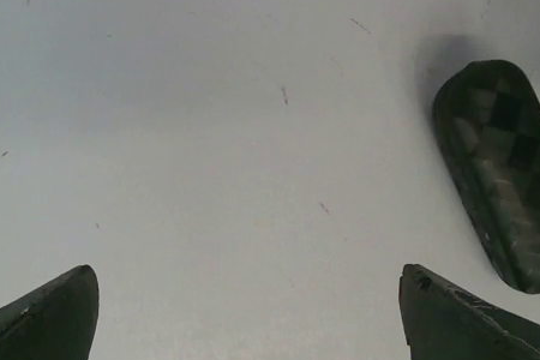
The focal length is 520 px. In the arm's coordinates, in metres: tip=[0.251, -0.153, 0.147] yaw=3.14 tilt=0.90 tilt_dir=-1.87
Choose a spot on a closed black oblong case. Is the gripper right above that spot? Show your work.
Closed black oblong case: pixel (510, 177)
Spot straight below the gripper: (162, 241)
Error right in the picture ≈ 0.206 m
Error up in the picture ≈ 0.035 m
Picture right, in the arm's axes = (cos(yaw), sin(yaw)) = (cos(3.14), sin(3.14)) = (-1.000, 0.002)
Picture up, in the arm's axes = (-sin(yaw), cos(yaw)) = (-0.002, -1.000)
Move = error right × picture right + error up × picture up = 0.206 × (-1.000, 0.002) + 0.035 × (-0.002, -1.000) = (-0.206, -0.035) m
Target = tip + move = (0.251, -0.153) + (-0.206, -0.035) = (0.045, -0.188) m
Distance to move = √((-0.206)² + (-0.035)²) = 0.209 m
Lined up (within 0.02 m)? 0.209 ≥ 0.02, so no
